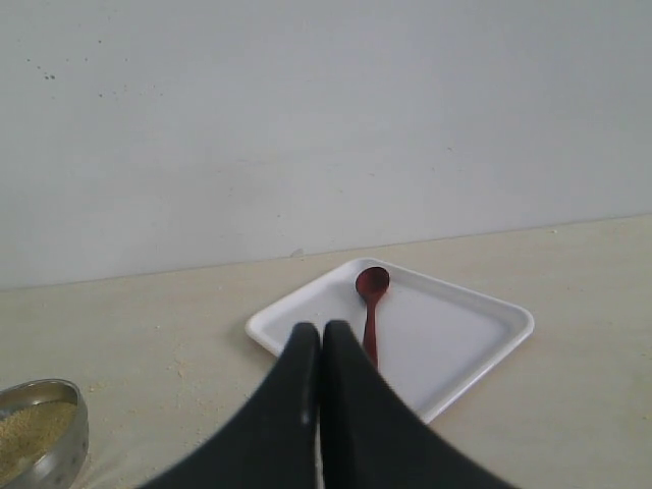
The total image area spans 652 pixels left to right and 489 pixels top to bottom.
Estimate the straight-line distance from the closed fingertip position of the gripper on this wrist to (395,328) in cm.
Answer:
40.8

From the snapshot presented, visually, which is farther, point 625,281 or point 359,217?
point 359,217

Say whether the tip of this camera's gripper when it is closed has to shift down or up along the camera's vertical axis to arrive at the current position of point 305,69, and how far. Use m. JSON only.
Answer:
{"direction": "up", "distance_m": 0.220}

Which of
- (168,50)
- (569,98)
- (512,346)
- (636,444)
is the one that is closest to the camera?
(636,444)

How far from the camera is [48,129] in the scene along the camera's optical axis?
711 millimetres

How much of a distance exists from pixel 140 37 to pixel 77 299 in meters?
0.394

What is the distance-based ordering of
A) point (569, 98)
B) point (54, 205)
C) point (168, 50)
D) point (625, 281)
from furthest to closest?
point (54, 205) > point (168, 50) > point (569, 98) > point (625, 281)

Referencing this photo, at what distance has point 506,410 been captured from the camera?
390mm

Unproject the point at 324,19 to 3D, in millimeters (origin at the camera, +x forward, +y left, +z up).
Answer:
(590, -1, 238)

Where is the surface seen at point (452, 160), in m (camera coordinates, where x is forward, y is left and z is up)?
(0.637, -0.163, 0.079)

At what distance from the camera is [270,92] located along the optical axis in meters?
0.637

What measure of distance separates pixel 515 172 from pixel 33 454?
1.906 ft

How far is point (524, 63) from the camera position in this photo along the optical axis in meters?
0.575

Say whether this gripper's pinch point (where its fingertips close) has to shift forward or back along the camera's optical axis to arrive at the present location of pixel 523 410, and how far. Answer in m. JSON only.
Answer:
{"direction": "forward", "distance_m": 0.266}

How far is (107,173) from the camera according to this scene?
72.6cm

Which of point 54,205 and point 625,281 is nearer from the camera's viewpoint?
point 625,281

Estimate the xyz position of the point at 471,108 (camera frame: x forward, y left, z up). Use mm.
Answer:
(606, -177, 138)

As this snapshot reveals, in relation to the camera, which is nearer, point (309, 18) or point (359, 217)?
point (309, 18)

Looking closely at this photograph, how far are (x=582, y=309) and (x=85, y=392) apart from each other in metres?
0.508

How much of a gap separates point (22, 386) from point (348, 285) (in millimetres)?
349

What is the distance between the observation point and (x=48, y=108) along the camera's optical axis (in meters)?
0.696

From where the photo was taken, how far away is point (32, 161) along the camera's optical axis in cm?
73.7

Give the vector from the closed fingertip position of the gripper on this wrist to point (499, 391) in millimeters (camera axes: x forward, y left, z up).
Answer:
(288, -143, -104)

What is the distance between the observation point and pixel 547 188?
2.075 ft

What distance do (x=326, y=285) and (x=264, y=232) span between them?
5.90 inches

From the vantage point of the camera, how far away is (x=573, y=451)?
0.345 metres

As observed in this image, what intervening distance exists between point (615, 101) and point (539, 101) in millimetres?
82
